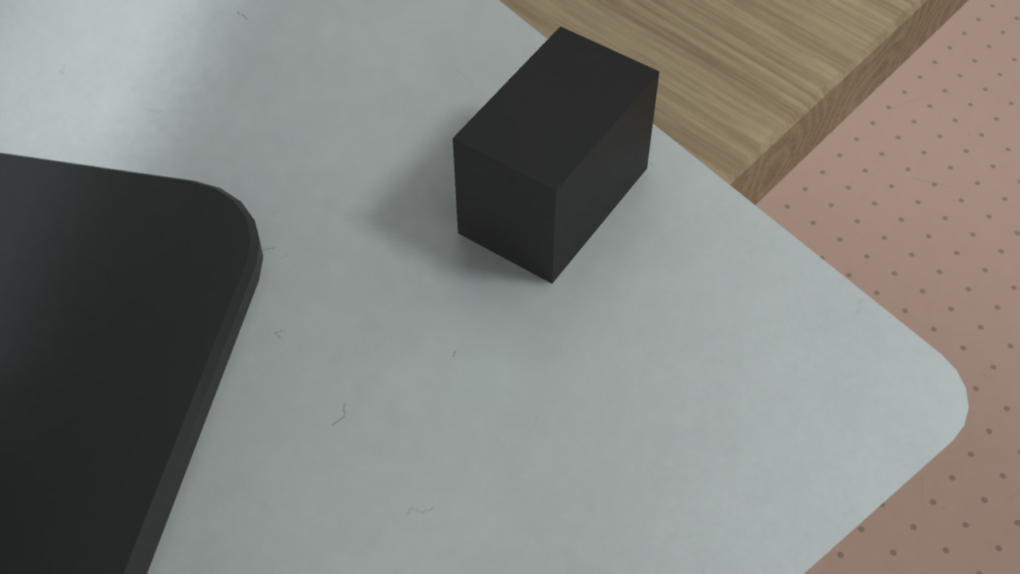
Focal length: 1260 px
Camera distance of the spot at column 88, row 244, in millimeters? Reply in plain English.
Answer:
331 millimetres from the camera.
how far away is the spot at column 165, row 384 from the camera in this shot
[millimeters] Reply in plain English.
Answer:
Roughly 305 millimetres from the viewpoint.
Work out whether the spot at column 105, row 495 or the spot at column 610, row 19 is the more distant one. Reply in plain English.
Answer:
The spot at column 610, row 19 sits farther back.
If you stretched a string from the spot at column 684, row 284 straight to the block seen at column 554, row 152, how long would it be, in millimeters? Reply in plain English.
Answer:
Just about 53 millimetres.
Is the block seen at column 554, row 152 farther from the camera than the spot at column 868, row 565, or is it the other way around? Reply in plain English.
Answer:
That's the spot at column 868, row 565.
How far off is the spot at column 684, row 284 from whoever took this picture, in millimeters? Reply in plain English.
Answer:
The spot at column 684, row 284 sits about 336 millimetres away.
